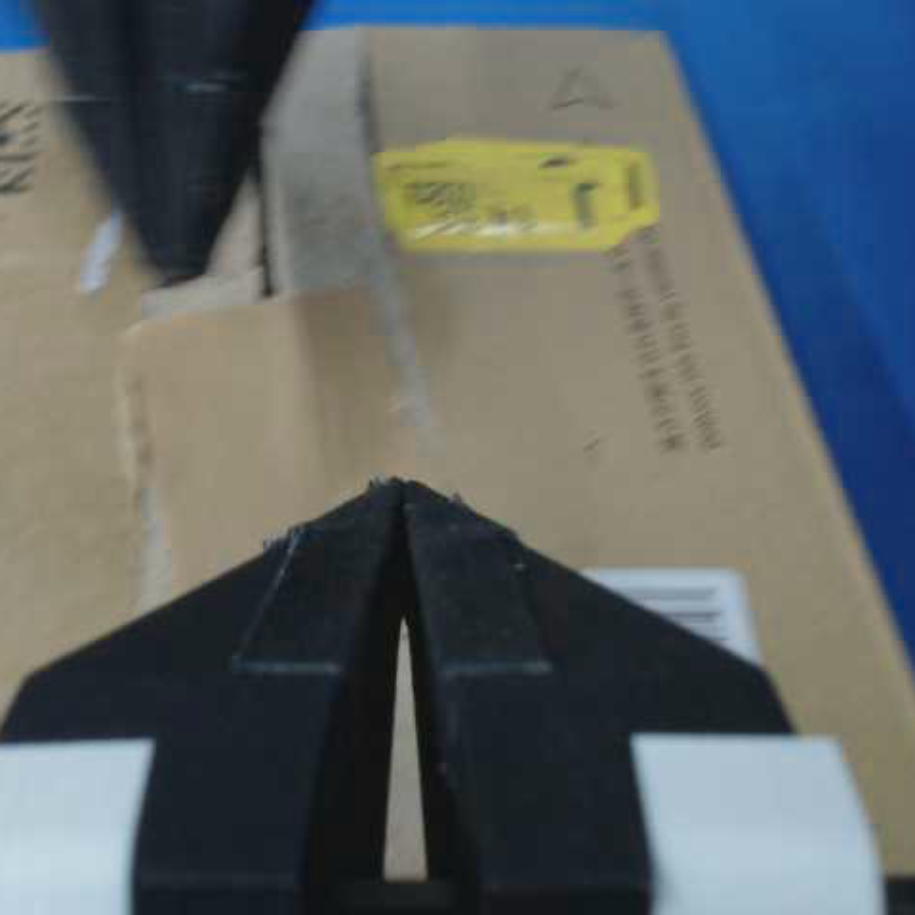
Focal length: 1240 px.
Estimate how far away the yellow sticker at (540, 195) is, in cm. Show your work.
Physical size ≈ 6.2 cm
Edges: (382, 195), (658, 195)
Apparent size = 658 - 382 = 276 px
Depth = focal length · physical size / apparent size = 1240 · 6.2 / 276 = 27.9 cm
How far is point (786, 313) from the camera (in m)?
0.409
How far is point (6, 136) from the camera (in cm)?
27.4
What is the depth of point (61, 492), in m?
0.221
